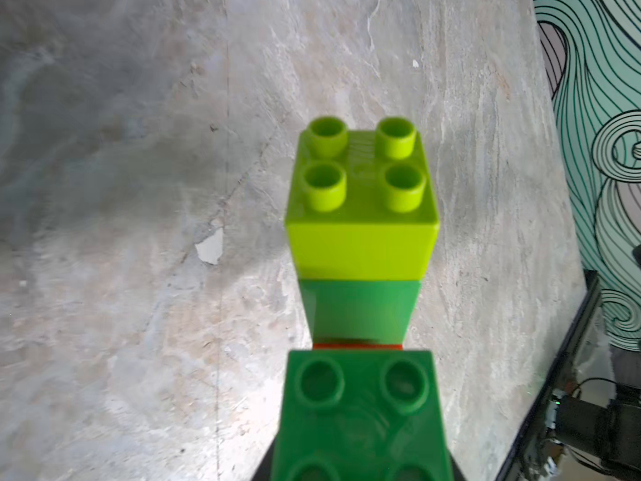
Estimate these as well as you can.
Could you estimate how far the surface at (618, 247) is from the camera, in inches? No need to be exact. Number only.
21
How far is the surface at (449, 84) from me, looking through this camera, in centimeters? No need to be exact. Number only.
32
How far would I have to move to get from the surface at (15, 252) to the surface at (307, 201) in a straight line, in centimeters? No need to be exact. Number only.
16
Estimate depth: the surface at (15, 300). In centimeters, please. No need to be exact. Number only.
15
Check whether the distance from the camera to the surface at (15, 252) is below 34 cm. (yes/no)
Yes.
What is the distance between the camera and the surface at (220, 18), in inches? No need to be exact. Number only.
8
